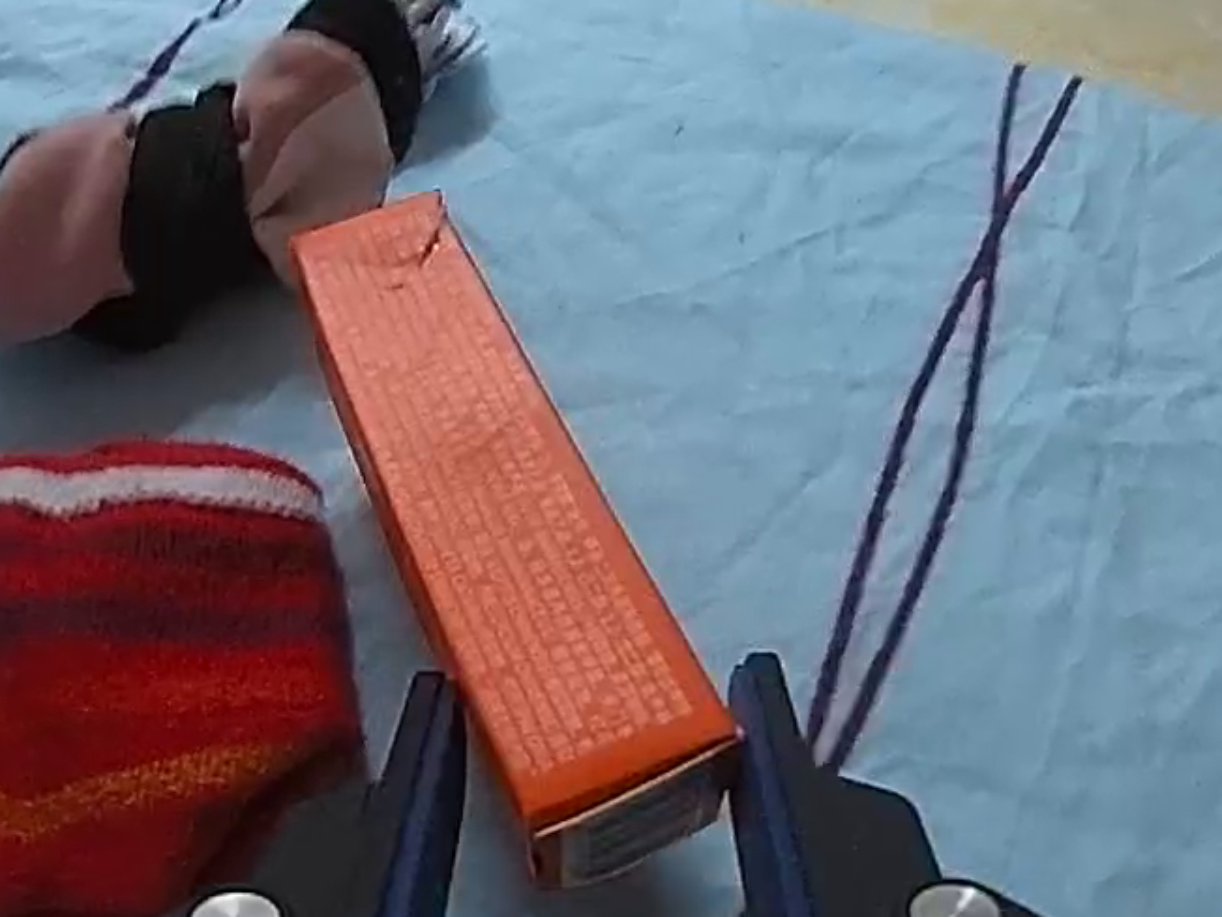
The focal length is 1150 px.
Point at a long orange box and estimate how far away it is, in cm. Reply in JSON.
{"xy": [510, 494], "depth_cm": 12.9}
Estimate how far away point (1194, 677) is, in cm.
14.6
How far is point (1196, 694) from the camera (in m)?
0.144
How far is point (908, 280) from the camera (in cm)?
20.0
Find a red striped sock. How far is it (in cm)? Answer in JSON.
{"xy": [115, 681], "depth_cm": 13.6}
